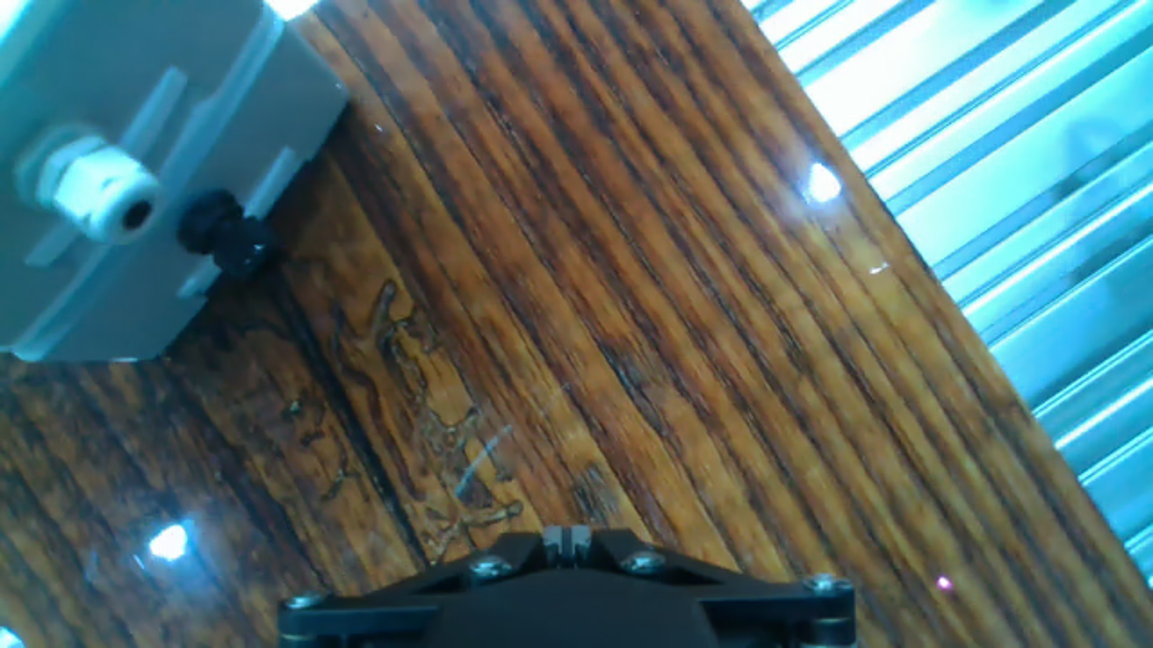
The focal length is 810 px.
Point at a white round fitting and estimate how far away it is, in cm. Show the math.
Location: (98, 188)
Endpoints: (75, 224), (123, 154)
Size in the image = sqrt((123 - 75)**2 + (224 - 154)**2) = 85 px
Physical size ~ 2.7 cm
Depth = focal length * physical size / size in the image = 810 * 2.7 / 85 = 25.7 cm
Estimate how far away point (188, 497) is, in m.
0.405
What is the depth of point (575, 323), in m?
0.414
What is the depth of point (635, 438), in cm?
40.8
